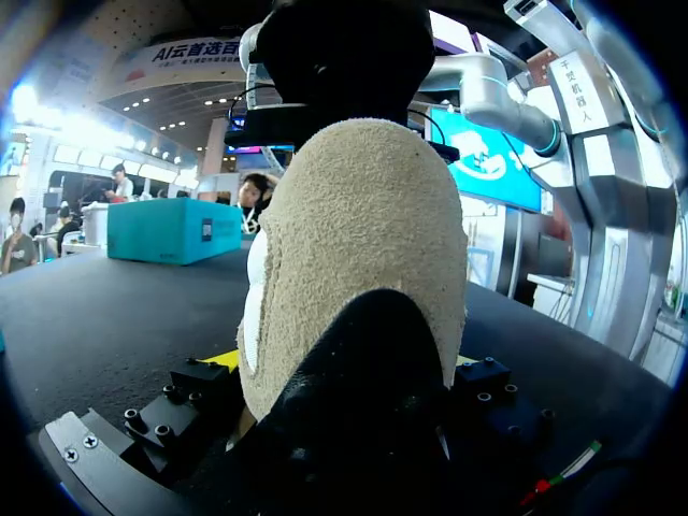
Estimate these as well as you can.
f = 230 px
Which is farther from the spot the photo was taken from, the surface at (487,324) or the surface at (171,122)? Tell me briefly.
Farther: the surface at (171,122)
Which sits further from the lens, the surface at (176,245) or the surface at (464,337)? Tell me briefly.
The surface at (176,245) is more distant.
Distance, the surface at (464,337) to the surface at (216,305)? Tell me briefly.
Straight line: 27.0 cm.
How far is it from the surface at (487,324) over to the surface at (176,245)? Tell me briefly.
I get 54.6 cm.
